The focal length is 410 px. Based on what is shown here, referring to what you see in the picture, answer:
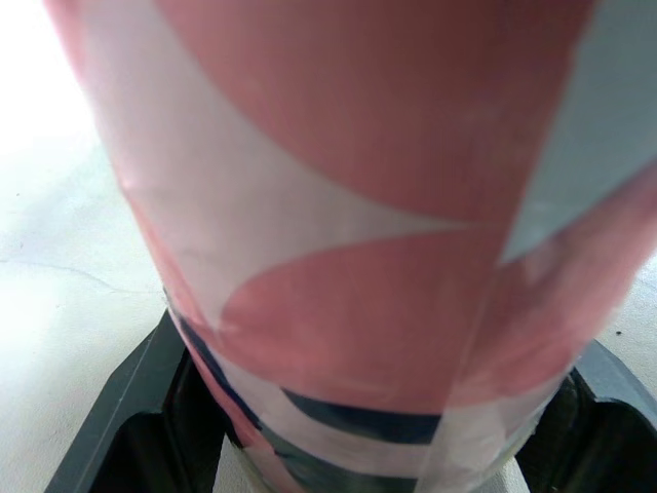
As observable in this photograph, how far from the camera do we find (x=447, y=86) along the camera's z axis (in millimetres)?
39

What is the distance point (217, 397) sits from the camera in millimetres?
67

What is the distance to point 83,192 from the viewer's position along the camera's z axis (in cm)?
14.6

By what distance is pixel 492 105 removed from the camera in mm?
40

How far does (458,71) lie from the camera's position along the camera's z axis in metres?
0.038

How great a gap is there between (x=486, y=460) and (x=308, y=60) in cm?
6.6

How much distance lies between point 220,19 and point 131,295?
0.096m

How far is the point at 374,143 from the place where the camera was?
0.135 feet

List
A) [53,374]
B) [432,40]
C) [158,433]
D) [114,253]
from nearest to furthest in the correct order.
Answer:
[432,40]
[158,433]
[53,374]
[114,253]

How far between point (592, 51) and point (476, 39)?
0.013 m

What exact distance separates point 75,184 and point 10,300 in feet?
0.171

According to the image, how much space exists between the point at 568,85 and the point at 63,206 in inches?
6.07

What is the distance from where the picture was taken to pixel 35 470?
87 mm

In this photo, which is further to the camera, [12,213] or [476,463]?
[12,213]

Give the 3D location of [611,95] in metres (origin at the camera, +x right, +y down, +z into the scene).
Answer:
(0.031, -0.016, 0.043)

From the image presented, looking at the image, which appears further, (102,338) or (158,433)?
(102,338)

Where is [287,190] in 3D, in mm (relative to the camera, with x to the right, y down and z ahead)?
(-5, -6, 45)

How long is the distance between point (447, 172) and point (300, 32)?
0.020 meters

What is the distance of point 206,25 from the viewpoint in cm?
4.0

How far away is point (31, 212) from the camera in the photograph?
13.8 cm

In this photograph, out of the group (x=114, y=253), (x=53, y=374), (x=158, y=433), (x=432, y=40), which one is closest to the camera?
(x=432, y=40)

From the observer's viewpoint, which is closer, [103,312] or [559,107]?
[559,107]

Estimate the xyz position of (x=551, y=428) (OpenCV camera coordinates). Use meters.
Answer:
(0.038, 0.031, 0.068)
